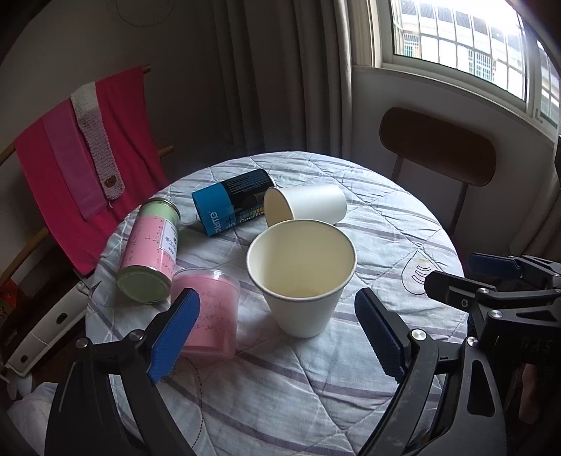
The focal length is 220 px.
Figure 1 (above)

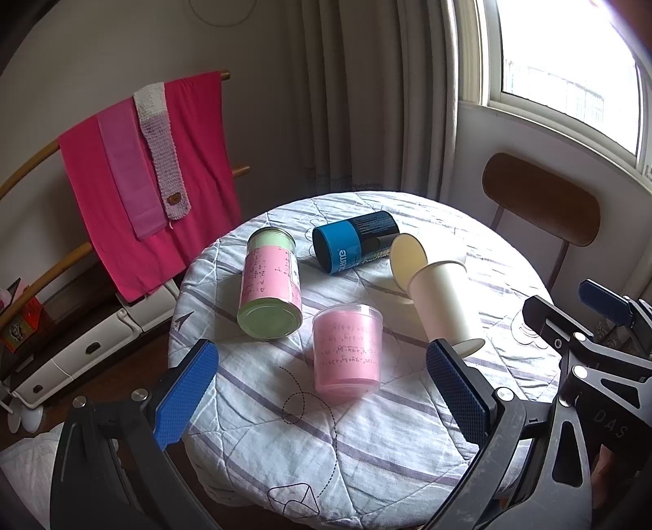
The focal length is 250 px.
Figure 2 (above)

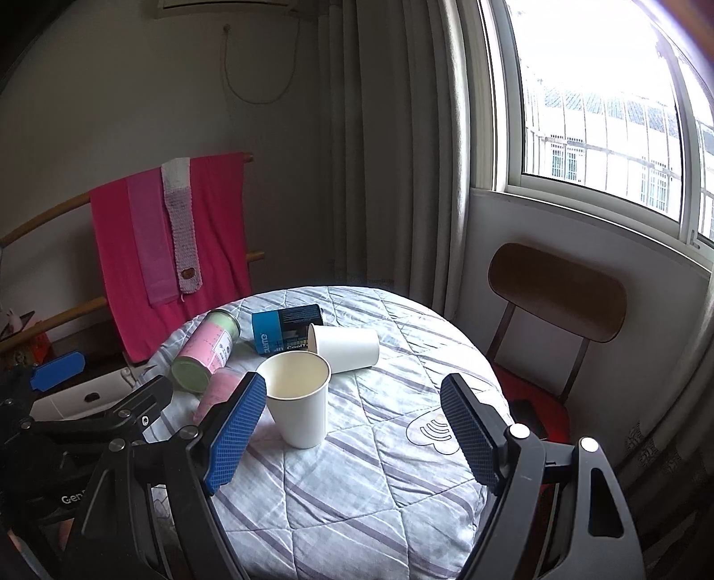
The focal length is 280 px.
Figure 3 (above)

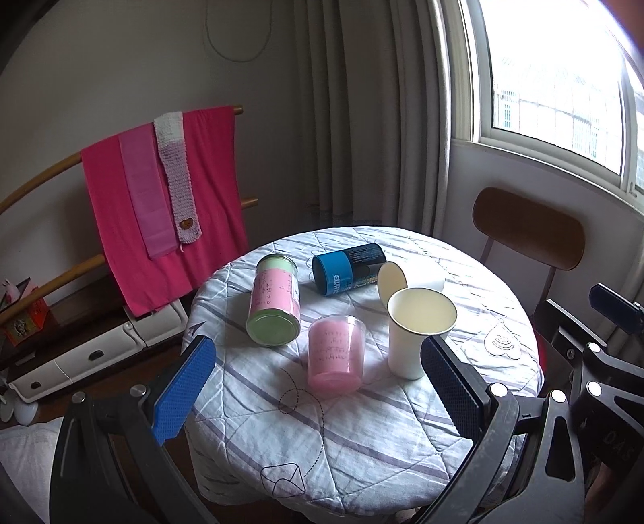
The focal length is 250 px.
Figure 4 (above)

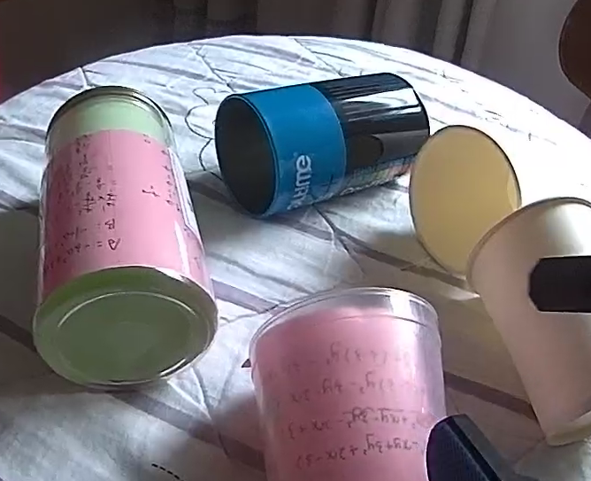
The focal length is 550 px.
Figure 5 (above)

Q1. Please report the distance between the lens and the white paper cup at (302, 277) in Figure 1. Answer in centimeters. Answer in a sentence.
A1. The depth is 18.5 cm.

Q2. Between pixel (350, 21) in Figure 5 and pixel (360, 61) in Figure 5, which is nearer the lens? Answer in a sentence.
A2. Pixel (360, 61) in Figure 5 is closer.

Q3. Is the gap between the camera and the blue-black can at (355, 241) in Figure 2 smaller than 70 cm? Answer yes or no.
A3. yes

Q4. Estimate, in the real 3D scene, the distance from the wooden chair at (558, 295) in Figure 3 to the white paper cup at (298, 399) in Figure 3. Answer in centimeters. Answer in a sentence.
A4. That's roughly 72.7 cm.

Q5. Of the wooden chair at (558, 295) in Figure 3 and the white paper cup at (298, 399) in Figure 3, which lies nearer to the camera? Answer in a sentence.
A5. The white paper cup is in front.

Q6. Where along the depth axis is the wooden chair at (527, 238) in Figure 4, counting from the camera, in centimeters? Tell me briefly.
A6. Close to 60.0 cm.

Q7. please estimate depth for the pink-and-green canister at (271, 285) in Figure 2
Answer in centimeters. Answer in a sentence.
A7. It's about 24.2 cm away.

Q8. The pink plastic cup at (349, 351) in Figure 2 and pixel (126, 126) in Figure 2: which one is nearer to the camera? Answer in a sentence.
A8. The pink plastic cup at (349, 351) in Figure 2 is closest.

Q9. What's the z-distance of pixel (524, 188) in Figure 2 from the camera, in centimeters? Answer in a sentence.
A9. The camera is 56.6 cm from pixel (524, 188) in Figure 2.

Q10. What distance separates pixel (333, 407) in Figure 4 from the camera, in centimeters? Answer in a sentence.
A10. I'd estimate 22.9 cm.

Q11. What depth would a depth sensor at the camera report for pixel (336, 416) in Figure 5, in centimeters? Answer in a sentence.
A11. That's 14.9 cm.

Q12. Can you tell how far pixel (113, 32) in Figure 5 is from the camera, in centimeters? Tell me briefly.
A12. About 133.6 cm.

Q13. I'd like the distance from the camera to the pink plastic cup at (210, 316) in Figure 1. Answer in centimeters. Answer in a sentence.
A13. It's 15.1 cm away.

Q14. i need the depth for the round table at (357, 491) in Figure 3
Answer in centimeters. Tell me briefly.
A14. Close to 21.5 cm.

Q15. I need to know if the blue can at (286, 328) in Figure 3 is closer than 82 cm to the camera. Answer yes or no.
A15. yes

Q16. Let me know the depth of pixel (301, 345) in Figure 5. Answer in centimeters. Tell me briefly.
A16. 16.5 cm, roughly.

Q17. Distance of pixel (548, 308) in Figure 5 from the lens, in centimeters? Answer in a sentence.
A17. Pixel (548, 308) in Figure 5 sits about 17.5 cm away.

